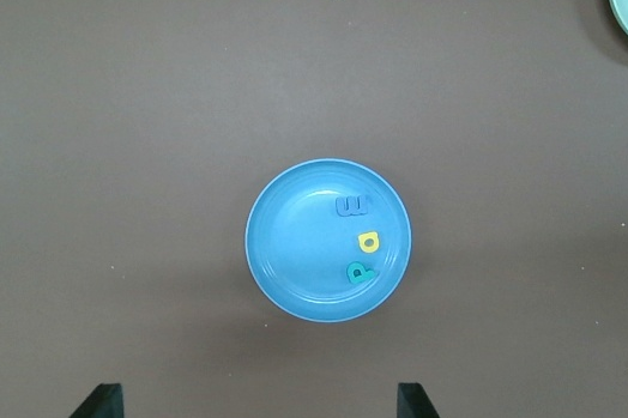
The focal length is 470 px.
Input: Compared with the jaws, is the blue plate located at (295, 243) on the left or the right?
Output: It's right for the blue plate located at (295, 243).
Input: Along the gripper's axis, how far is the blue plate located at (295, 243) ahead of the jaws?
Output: 41 centimeters along the approach axis.
